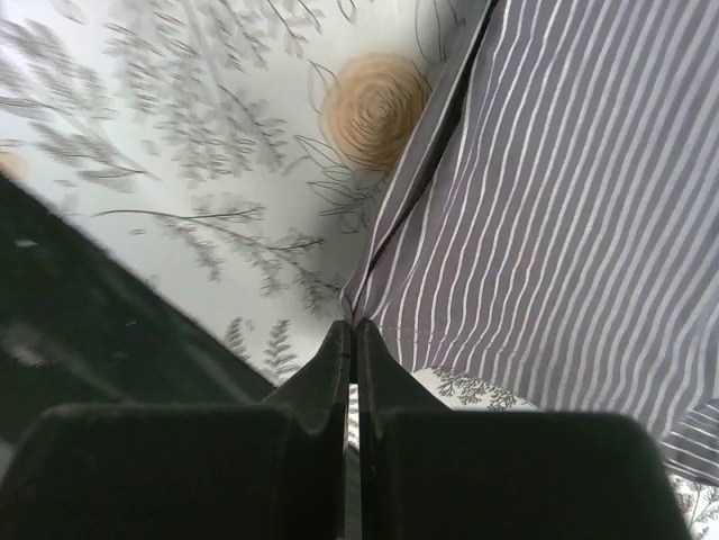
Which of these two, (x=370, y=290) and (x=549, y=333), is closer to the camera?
(x=370, y=290)

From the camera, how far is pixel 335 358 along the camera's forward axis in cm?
10.7

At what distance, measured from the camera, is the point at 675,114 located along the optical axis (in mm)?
152

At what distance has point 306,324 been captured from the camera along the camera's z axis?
0.19m

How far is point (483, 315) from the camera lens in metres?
0.18

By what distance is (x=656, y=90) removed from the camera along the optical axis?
150 mm

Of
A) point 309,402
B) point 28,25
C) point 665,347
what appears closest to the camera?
point 309,402

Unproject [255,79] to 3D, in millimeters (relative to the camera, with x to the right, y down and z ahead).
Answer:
(-36, -67, 151)

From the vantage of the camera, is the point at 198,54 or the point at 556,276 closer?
the point at 198,54

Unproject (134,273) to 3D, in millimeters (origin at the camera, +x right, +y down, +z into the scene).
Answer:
(-93, 0, 180)

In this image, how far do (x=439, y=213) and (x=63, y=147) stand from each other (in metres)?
0.14

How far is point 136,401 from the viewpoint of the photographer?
0.675ft

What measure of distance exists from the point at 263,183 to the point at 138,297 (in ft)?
0.24

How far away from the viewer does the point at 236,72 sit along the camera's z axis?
15.0cm

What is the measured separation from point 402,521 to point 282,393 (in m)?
0.06

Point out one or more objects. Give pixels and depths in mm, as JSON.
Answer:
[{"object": "striped cloth", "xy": [561, 213], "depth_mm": 167}]

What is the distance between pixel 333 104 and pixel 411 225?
52mm

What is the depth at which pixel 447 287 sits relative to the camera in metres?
0.18
